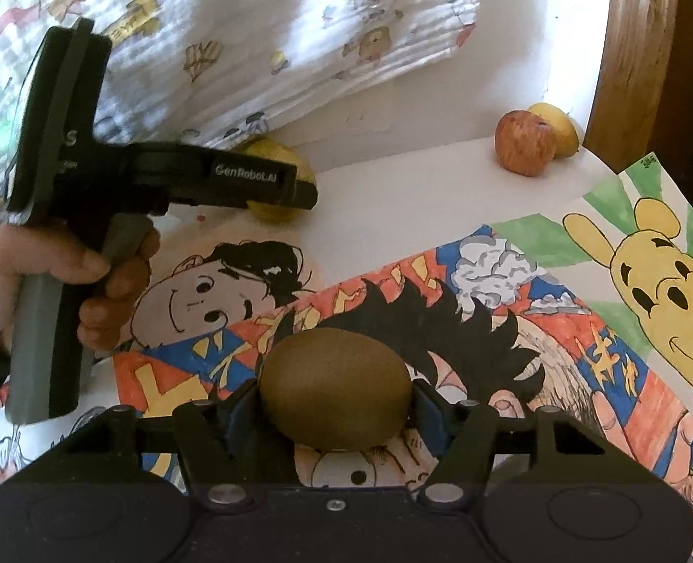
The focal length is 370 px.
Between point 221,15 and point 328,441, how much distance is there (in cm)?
24.8

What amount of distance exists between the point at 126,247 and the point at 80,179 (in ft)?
0.184

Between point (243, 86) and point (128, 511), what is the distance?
260 millimetres

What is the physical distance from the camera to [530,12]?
0.277 m

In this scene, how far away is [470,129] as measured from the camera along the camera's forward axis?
35.6cm

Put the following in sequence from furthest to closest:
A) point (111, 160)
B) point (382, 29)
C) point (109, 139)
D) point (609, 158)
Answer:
point (609, 158) > point (382, 29) > point (109, 139) > point (111, 160)

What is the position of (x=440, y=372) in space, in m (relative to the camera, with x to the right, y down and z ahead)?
(0.049, 0.047, 0.183)

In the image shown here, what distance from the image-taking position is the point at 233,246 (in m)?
0.259

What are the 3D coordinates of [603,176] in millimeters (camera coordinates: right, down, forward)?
(275, -115, 315)

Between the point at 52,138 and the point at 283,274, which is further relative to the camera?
the point at 283,274

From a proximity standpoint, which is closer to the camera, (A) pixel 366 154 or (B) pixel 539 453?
(B) pixel 539 453

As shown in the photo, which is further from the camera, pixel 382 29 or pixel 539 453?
pixel 382 29

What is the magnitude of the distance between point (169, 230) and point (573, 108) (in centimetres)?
44.0

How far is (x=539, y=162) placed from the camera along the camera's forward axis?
30.1 cm

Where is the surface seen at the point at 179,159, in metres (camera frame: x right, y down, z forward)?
(-0.067, -0.051, 0.135)

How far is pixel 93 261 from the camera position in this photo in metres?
0.129

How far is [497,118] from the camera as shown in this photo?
35.8 cm

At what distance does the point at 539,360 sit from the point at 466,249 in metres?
0.094

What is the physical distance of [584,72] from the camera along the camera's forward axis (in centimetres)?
29.9

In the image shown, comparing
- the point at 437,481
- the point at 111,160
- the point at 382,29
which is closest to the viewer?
the point at 437,481

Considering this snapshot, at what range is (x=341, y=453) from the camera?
0.156 meters

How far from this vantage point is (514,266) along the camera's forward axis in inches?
8.96

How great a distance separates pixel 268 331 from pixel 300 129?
17.4 cm
